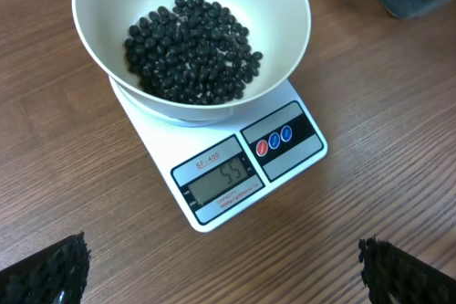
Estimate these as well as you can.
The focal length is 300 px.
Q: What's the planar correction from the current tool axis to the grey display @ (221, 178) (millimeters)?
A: 10 left / 66 down
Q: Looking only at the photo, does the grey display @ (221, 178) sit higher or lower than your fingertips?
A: higher
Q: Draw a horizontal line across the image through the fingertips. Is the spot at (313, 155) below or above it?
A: above
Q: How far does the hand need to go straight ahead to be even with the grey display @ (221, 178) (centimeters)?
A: 15.3
